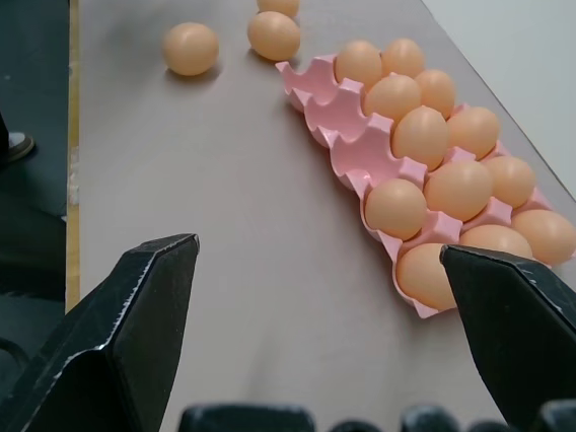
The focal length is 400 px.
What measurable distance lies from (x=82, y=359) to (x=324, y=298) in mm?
192

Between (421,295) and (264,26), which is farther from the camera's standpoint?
(264,26)

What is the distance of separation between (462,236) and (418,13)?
0.348 meters

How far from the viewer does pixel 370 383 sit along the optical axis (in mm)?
212

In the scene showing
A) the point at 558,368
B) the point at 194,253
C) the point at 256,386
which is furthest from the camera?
the point at 256,386

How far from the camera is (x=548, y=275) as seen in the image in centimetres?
7.0

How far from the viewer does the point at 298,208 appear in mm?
276

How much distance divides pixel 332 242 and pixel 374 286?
0.039m

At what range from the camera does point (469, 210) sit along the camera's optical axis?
252 mm

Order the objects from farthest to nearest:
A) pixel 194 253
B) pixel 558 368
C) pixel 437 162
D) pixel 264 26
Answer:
pixel 264 26
pixel 437 162
pixel 194 253
pixel 558 368

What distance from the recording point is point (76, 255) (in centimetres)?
23.4

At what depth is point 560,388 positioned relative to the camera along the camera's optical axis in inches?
2.41

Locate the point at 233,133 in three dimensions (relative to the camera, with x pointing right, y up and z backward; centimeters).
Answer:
(-4.1, 6.4, -31.0)

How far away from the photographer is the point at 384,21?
1.487 feet

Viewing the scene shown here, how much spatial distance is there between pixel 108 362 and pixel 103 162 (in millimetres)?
251

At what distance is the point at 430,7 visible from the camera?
492mm

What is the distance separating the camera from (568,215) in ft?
1.027

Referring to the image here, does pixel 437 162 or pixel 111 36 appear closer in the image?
pixel 437 162

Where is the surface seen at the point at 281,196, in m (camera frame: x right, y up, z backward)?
(-0.004, 0.014, -0.280)

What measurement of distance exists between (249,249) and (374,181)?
0.100 metres

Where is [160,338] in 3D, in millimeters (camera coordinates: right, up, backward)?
(-23, -22, -73)

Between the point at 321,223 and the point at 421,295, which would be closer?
the point at 421,295

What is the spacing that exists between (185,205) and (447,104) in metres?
0.215
